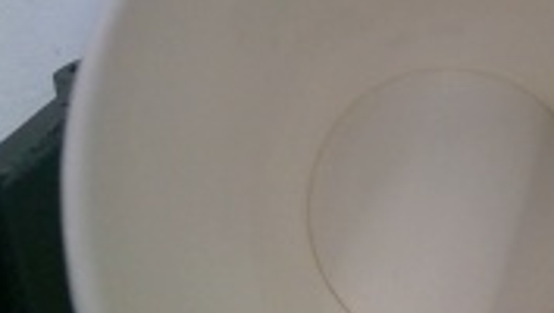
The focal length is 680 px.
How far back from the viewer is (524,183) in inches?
5.05

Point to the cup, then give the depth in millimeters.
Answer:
[527, 117], 130 millimeters

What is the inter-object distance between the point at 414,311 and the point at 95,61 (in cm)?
8.8

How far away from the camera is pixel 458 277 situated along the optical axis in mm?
128

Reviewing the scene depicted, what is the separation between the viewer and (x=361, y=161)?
0.135 m

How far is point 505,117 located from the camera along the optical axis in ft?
0.428

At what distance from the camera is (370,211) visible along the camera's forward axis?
13.3 centimetres

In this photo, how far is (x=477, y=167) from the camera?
0.130 meters

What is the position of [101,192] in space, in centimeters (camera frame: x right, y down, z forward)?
(-1.4, 0.3, 6.1)

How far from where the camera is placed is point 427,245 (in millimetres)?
130

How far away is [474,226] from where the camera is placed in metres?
0.129

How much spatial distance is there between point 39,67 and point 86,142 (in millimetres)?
98

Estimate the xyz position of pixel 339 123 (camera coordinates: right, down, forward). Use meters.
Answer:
(0.013, -0.007, 0.135)
